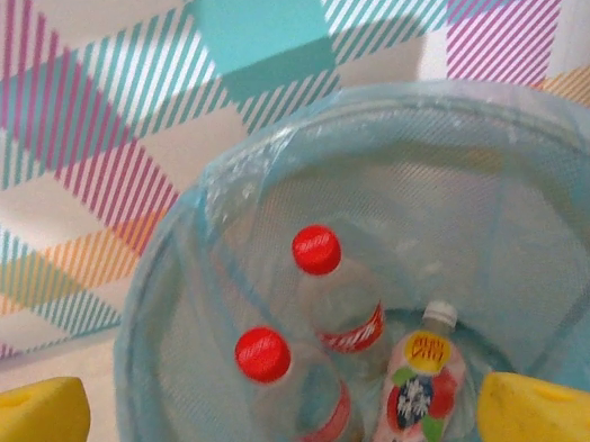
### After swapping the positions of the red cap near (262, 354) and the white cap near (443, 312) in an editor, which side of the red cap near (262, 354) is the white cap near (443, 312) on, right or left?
left

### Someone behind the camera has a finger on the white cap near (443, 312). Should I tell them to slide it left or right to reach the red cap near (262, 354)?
left

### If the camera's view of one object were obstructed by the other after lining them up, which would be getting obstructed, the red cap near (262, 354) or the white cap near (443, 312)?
the white cap

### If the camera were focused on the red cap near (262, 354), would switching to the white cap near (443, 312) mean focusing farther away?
yes

